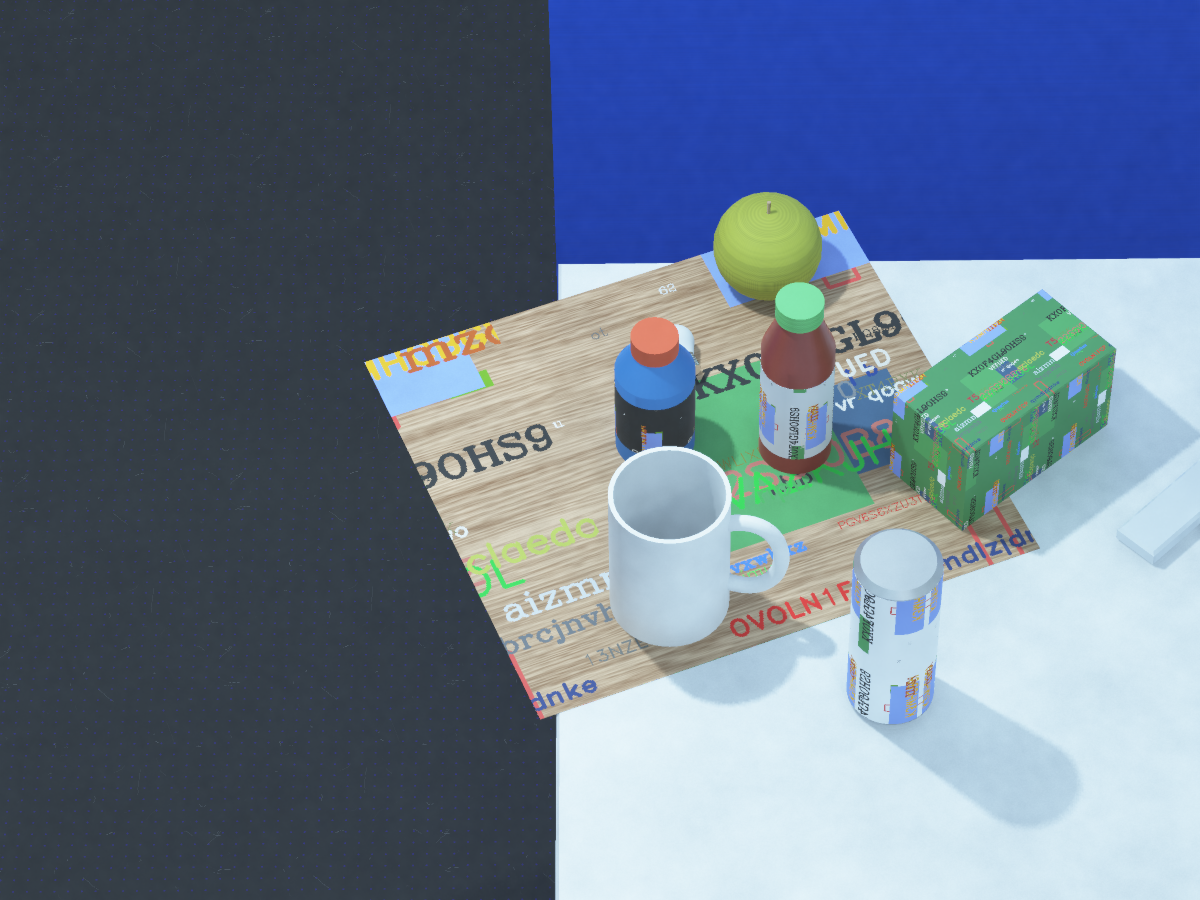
The range from the camera to the mug located at (678, 546) is 265 centimeters.
The depth at the spot at (813, 202) is 336 centimeters.
The box located at (1001, 409) sits 274 centimeters from the camera.
The spot at (287, 291) is more remote from the camera than the can located at (894, 625) by 116 centimeters.
Along the camera's viewing axis, the bottle located at (654, 390) is 276 centimeters out.
The distance between the lens and the spot at (460, 43) is 395 centimeters.
The spot at (876, 574) has a depth from the camera of 259 centimeters.
